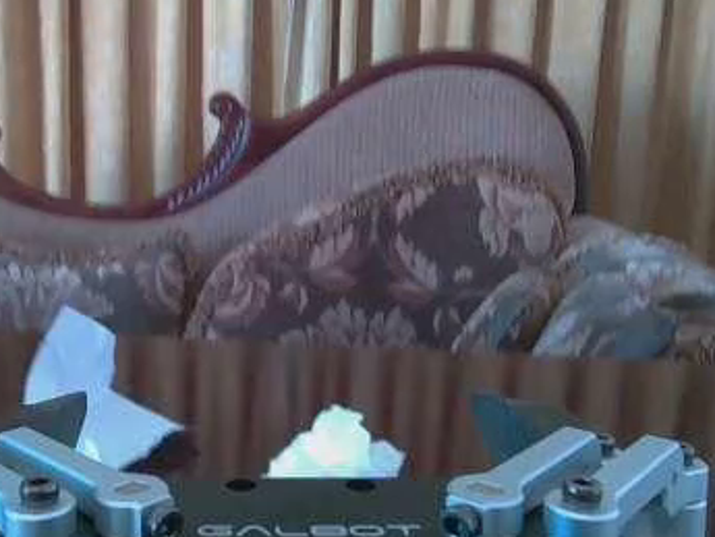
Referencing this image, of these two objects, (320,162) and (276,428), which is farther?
(320,162)

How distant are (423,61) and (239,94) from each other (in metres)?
0.659

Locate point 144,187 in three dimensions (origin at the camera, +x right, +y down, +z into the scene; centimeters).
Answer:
(-63.4, -24.1, 235.0)

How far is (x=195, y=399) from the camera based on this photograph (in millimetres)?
557

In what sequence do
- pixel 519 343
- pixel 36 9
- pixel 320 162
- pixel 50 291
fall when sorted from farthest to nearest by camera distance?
pixel 36 9, pixel 320 162, pixel 50 291, pixel 519 343

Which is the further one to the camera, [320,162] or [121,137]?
[121,137]

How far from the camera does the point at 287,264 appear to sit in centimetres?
159.3

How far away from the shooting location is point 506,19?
2.353 meters

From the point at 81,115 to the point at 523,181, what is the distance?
1.342 metres

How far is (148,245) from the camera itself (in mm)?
1684

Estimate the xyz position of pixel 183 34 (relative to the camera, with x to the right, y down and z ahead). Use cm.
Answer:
(-49.6, -67.2, 224.8)

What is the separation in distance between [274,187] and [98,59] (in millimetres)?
827

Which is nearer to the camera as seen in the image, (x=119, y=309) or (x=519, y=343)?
(x=519, y=343)

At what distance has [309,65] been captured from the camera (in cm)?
229.4

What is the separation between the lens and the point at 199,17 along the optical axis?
88.69 inches

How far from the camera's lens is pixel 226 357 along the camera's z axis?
25.01 inches

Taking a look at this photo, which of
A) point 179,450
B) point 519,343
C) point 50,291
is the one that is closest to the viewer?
point 179,450

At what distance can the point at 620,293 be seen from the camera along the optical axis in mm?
1174

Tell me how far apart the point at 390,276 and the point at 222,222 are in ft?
1.414

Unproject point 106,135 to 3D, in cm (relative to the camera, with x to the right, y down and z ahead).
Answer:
(-73.2, -38.9, 228.8)

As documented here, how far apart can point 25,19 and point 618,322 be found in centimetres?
188.1

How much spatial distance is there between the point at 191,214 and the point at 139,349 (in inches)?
46.95

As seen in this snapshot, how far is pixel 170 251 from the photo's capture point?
165.4 cm
